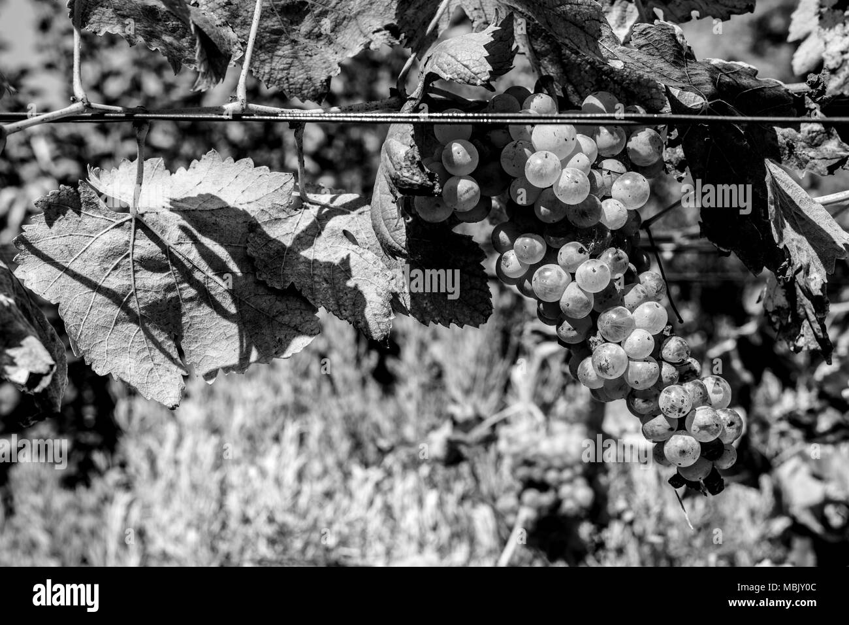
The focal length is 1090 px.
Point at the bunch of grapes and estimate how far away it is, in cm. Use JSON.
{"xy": [588, 267], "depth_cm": 41.2}
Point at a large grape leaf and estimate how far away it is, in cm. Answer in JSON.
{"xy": [166, 274], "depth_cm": 44.0}
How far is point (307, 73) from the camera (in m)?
0.449
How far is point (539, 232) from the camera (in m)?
0.433
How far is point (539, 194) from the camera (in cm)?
42.1
